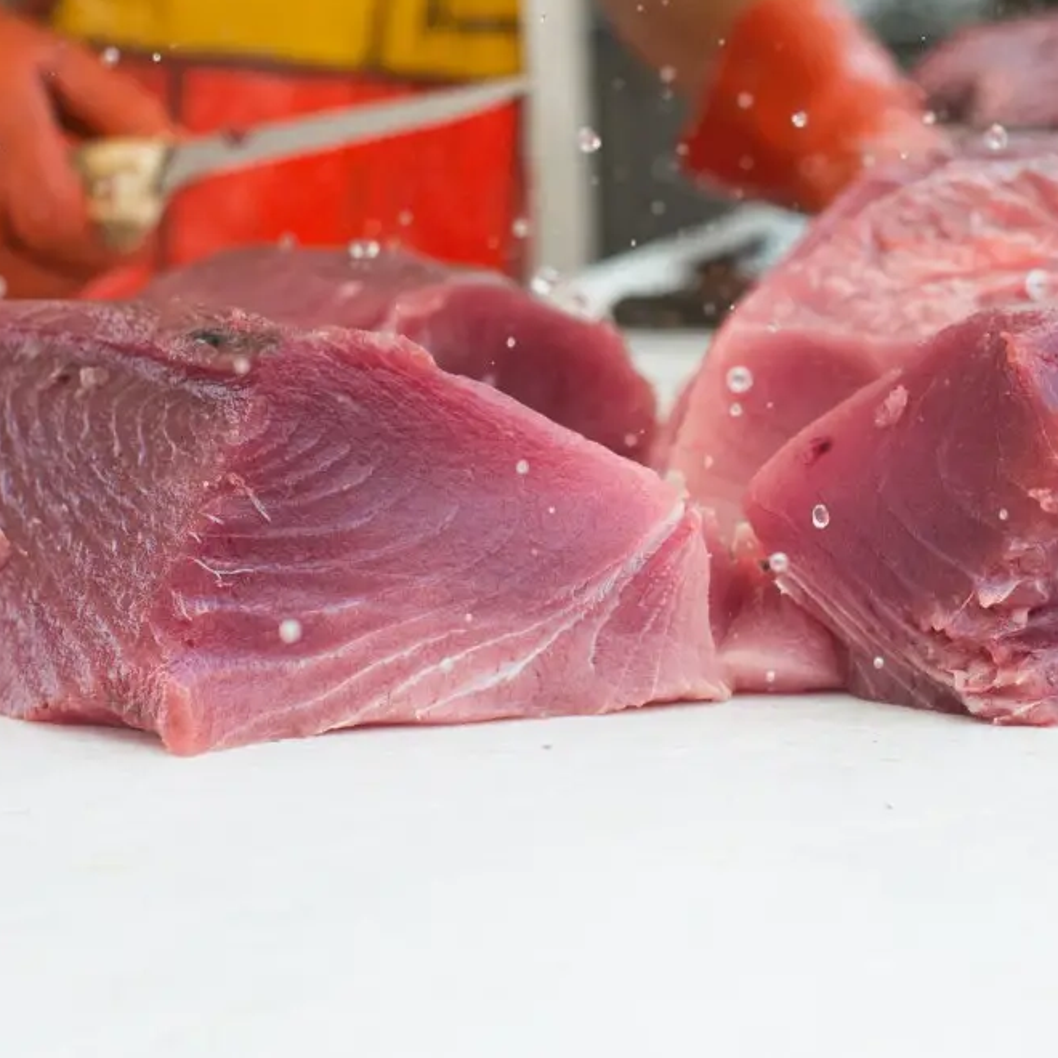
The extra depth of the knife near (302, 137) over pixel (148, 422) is 36 centimeters.
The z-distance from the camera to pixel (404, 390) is 131 centimeters.
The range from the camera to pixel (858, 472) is 131 centimeters.
